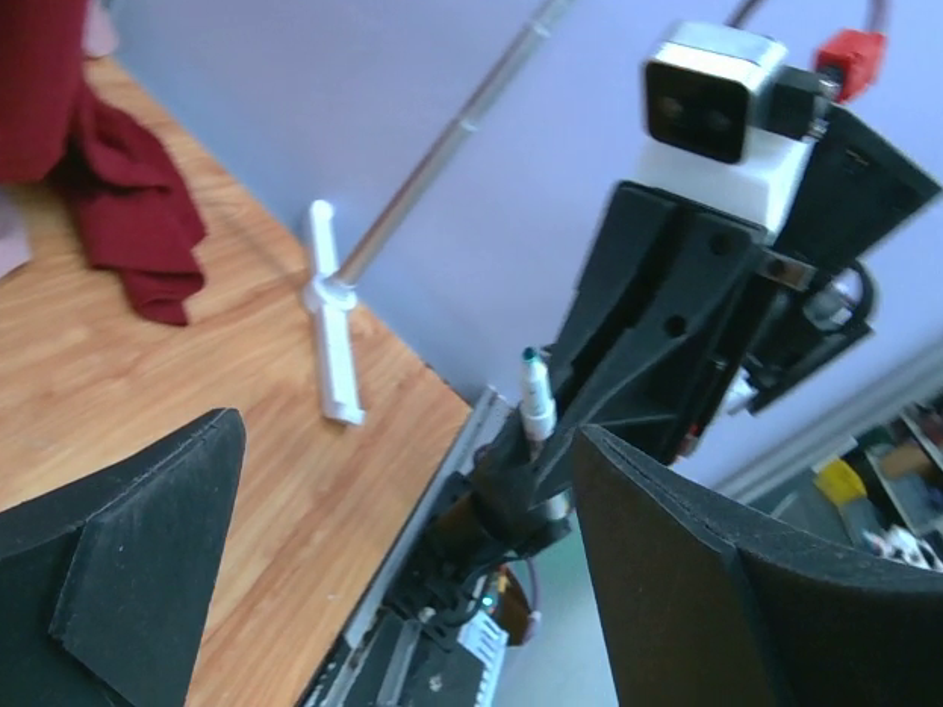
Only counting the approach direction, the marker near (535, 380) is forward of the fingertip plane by 4.7 centimeters.
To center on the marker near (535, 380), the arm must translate right.
